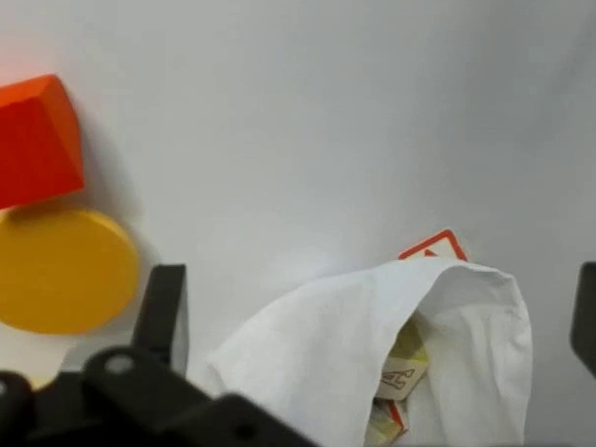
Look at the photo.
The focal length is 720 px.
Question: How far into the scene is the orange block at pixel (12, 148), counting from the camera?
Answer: 0.244 metres.

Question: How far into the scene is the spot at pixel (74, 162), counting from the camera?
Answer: 0.253 metres.

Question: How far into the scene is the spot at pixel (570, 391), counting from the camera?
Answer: 0.452 metres.

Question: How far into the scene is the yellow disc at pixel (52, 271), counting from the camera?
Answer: 0.296 metres.

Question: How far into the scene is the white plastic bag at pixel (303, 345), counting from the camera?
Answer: 0.299 metres.

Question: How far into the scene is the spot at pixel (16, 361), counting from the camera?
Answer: 0.356 metres.

